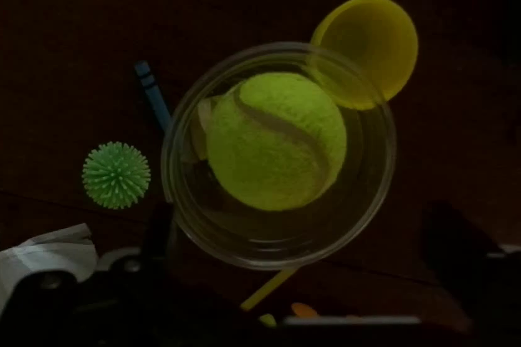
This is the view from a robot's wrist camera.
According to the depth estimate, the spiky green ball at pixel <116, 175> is 26.6 cm from the camera.
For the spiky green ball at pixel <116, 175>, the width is 3.8 cm.
